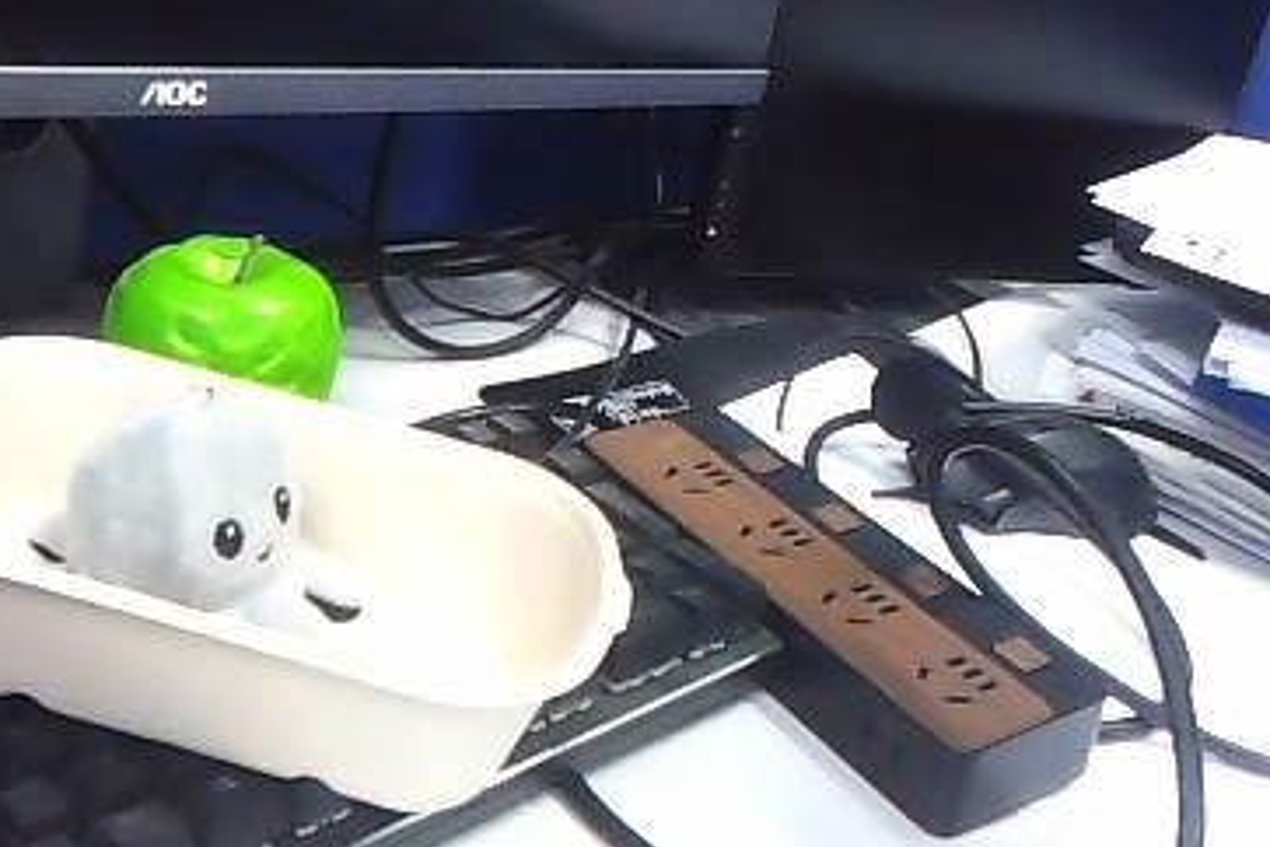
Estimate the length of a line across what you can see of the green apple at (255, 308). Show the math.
Actual size ≈ 7.4 cm
Opposite edges: (123, 270), (338, 332)
Apparent size = √((338 − 123)² + (332 − 270)²) = 224 px
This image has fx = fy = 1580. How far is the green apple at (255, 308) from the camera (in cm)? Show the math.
Distance = focal length × actual size / apparent size = 1580 × 7.4 / 224 = 52.2 cm
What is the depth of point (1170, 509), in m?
0.700
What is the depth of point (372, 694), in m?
0.349
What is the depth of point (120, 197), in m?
0.710
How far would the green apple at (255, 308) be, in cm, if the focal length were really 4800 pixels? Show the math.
Distance = focal length × actual size / apparent size = 4800 × 7.4 / 224 = 158.6 cm
